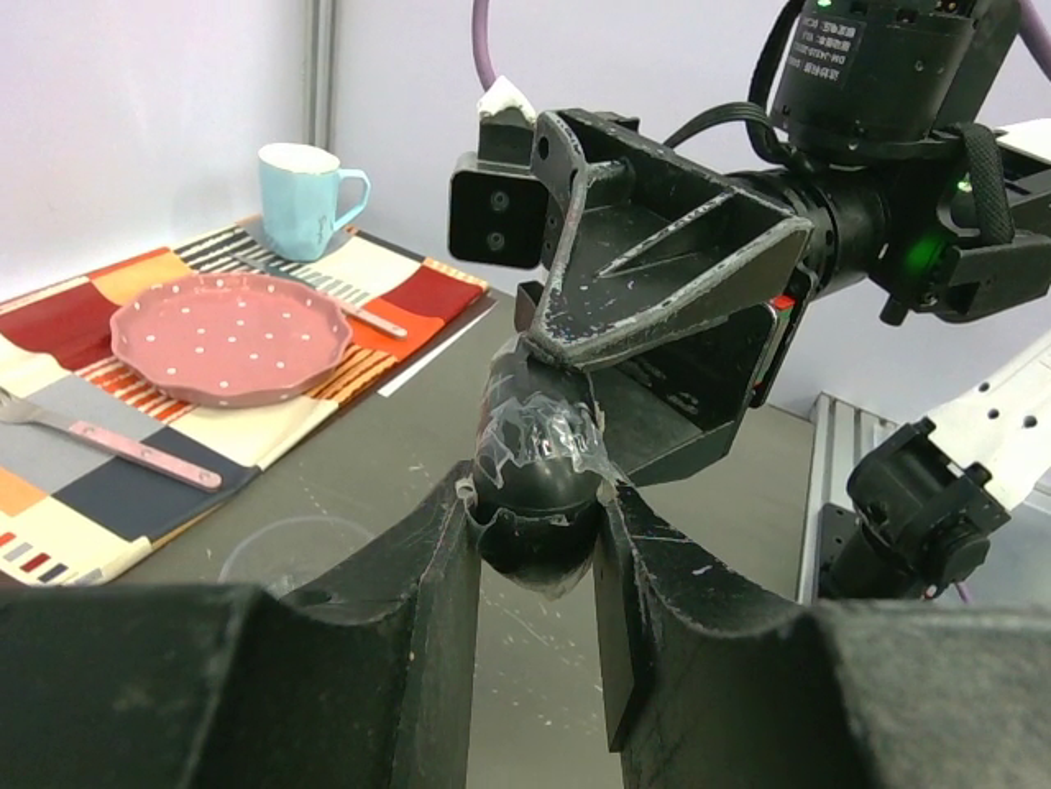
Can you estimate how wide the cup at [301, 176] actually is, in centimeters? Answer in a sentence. To fit around the cup at [301, 176], the fingers should spread 11.7 centimeters.
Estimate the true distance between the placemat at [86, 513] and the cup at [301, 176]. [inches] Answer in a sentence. The placemat at [86, 513] and the cup at [301, 176] sit about 15.6 inches from each other.
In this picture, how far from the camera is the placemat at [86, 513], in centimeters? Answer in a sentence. The placemat at [86, 513] is at a depth of 41.2 centimeters.
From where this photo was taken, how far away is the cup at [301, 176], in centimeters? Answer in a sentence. Seen from the camera, the cup at [301, 176] lies at a depth of 66.2 centimeters.
